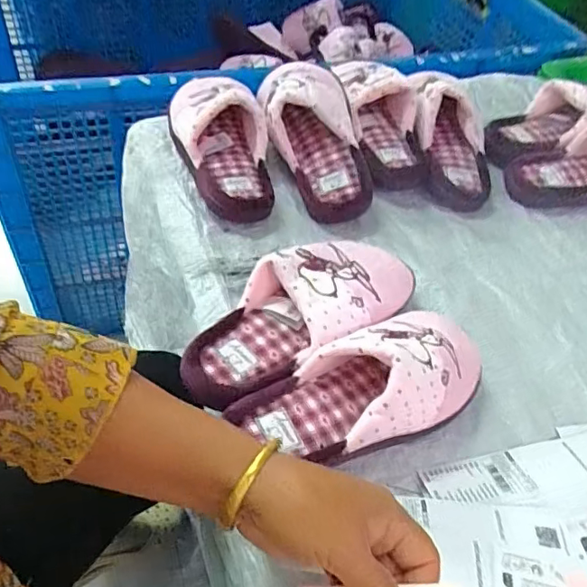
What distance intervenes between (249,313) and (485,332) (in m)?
0.235

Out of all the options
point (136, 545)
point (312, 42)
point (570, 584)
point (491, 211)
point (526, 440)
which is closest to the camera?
point (570, 584)

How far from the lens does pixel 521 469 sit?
17.37 inches

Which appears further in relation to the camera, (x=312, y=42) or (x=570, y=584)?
(x=312, y=42)

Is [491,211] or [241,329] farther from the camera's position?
[491,211]

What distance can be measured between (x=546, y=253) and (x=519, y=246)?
3.0cm

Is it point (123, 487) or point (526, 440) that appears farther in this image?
point (526, 440)

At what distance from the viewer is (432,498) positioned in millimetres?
407

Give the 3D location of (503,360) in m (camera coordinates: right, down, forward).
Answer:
(0.196, 0.066, 0.523)

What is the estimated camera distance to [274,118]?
0.637 m

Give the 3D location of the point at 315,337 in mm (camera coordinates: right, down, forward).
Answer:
(17, 37, 443)

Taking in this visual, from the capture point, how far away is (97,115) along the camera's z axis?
0.763 metres

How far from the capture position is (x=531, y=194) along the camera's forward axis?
2.245ft

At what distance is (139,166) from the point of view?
0.648 meters

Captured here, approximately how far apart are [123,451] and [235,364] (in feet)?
0.502

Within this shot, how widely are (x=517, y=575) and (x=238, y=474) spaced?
22.2cm

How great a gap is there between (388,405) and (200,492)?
156 millimetres

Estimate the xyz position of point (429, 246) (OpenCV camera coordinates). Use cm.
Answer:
(14.7, -4.8, 62.1)

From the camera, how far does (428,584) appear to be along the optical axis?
0.295 meters

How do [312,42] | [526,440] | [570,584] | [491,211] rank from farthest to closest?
[312,42] → [491,211] → [526,440] → [570,584]

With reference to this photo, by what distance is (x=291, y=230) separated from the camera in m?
0.590

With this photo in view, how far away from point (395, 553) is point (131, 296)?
65.7cm

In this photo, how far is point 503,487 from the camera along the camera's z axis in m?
0.424
